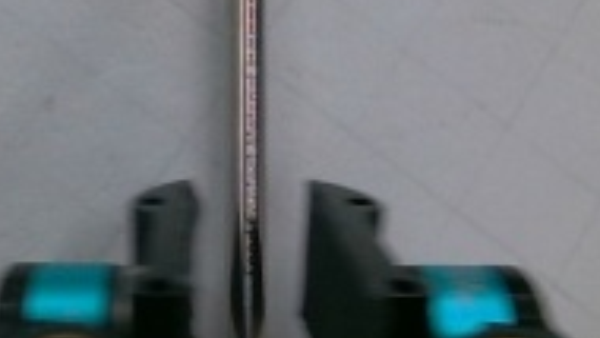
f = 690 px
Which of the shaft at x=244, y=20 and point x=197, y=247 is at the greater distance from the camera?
the shaft at x=244, y=20

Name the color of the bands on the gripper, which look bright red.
They're turquoise blue, not red.

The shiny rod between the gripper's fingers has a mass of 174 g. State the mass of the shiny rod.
174 g

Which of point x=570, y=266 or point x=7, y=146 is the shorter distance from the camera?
point x=7, y=146

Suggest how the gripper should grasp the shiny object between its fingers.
Close both fingers evenly on its sides.

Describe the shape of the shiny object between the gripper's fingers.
Long, thin and straight

